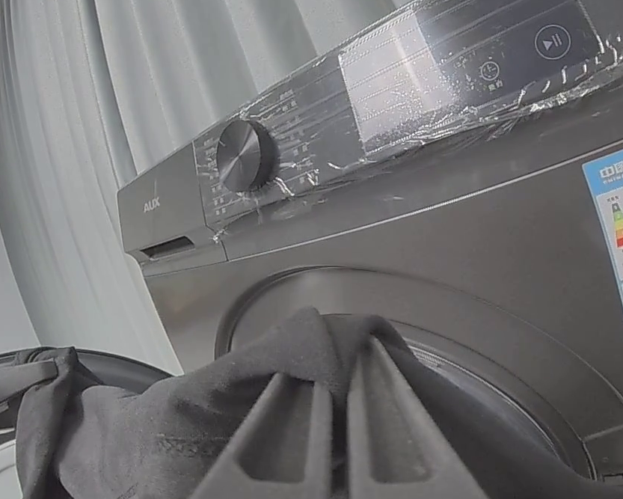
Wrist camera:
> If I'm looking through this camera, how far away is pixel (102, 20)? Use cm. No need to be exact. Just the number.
108
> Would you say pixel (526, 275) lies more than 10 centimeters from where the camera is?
yes
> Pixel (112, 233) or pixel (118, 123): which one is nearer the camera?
pixel (118, 123)
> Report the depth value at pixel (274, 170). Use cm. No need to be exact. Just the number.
30
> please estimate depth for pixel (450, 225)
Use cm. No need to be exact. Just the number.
24
